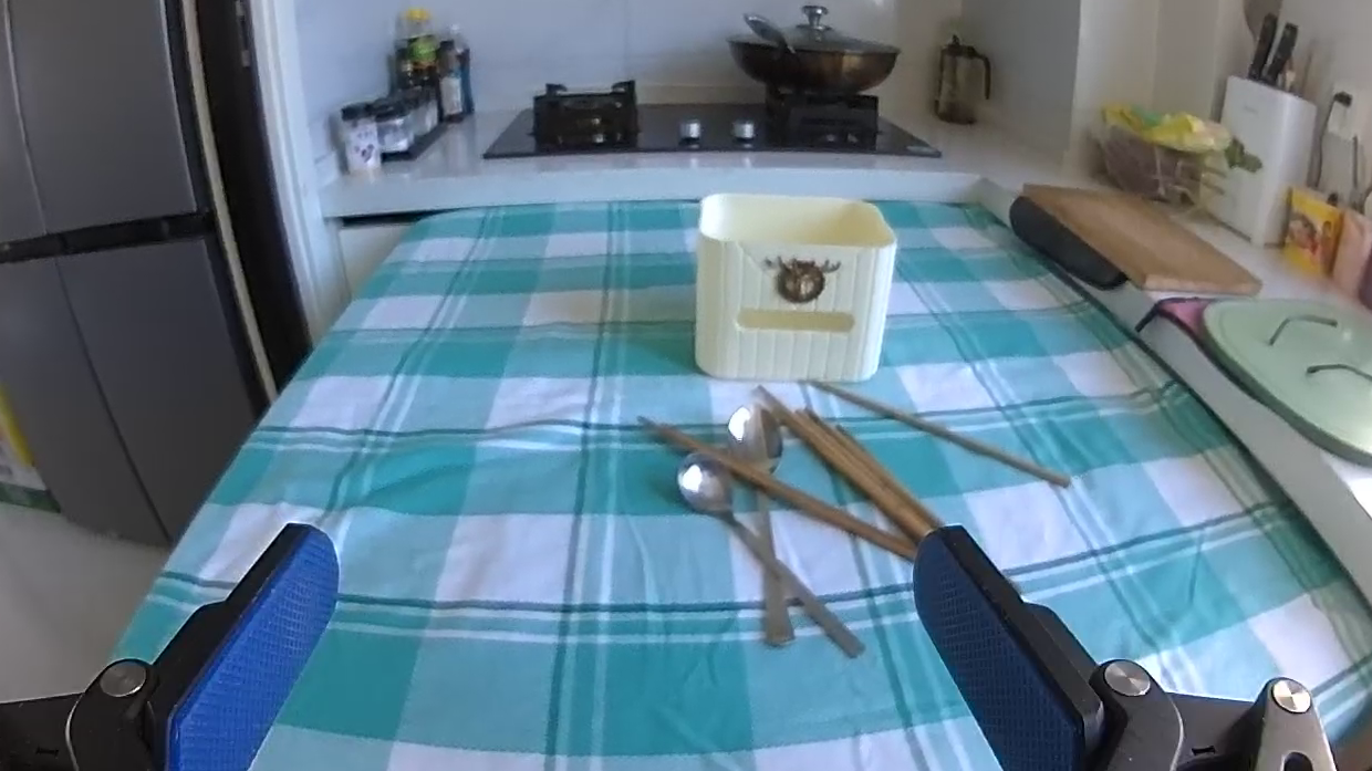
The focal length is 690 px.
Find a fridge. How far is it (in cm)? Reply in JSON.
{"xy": [66, 150], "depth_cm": 86.3}
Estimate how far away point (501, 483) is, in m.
0.468
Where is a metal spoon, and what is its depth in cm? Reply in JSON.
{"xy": [706, 485], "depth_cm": 43.8}
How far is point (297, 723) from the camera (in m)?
0.288
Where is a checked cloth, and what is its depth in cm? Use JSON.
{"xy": [540, 735], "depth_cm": 29.4}
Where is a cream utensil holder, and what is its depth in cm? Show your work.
Pixel: (792, 275)
Opposite edges: (697, 284), (888, 293)
Size in pixels = sqrt((888 - 697)**2 + (293 - 284)**2) = 191 px
Physical size ~ 15.6 cm
Distance from the camera = focal length * physical size / size in pixels = 690 * 15.6 / 191 = 56.4 cm
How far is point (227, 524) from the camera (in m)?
0.422
